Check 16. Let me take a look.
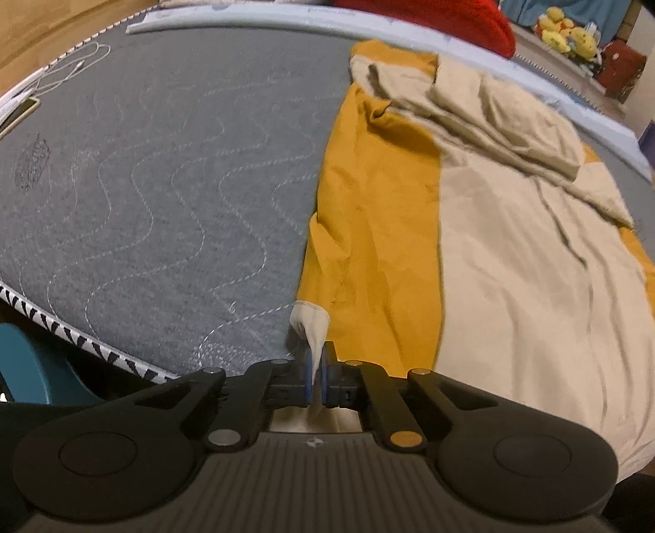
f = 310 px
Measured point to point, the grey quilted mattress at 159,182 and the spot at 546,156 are 20 inches apart.
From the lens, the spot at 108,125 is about 12 inches away.
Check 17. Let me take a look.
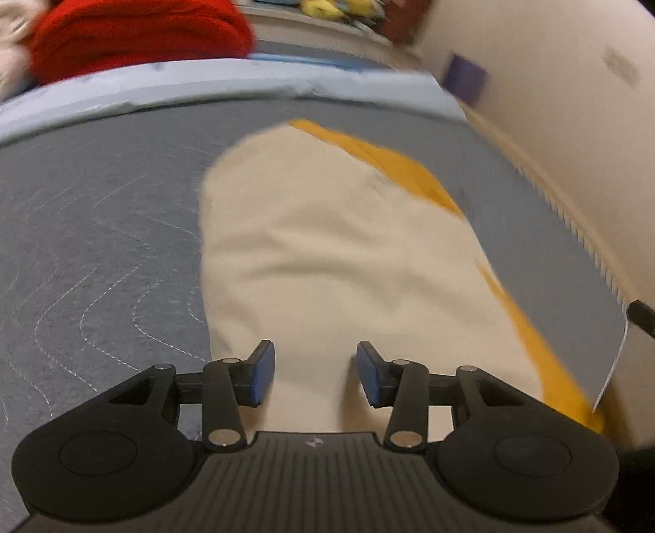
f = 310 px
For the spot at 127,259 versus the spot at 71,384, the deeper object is the spot at 127,259.
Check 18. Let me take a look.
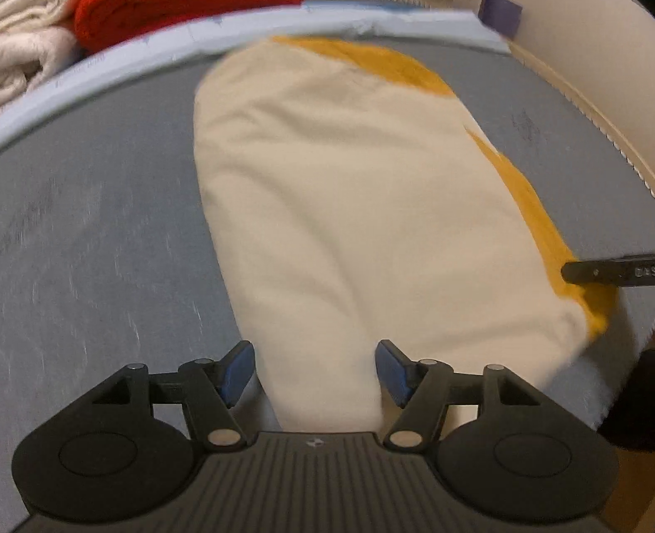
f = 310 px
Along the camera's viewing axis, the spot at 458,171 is 8 inches out.
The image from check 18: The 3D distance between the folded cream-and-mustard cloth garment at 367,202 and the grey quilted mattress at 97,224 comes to 10 inches.
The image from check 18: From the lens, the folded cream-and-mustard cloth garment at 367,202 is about 7 inches away.
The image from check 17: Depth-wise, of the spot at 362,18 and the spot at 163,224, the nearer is the spot at 163,224.
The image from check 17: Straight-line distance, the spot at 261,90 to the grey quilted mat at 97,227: 18 inches.
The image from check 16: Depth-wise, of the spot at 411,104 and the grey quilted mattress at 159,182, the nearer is the grey quilted mattress at 159,182.
